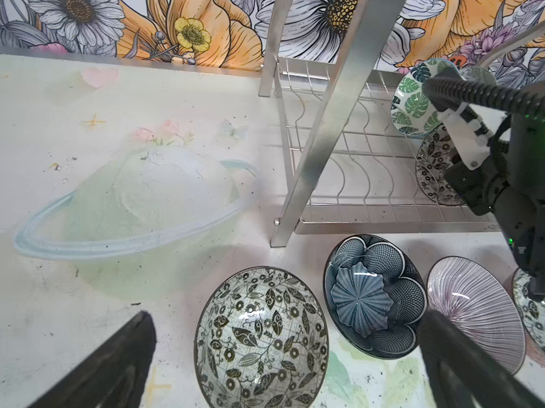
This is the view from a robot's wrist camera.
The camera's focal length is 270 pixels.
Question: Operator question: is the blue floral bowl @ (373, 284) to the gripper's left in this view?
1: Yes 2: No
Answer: 2

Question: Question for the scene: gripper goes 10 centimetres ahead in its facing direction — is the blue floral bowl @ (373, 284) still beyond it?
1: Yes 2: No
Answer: 1

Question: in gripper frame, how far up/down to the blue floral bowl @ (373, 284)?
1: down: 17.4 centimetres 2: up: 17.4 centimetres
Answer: 1

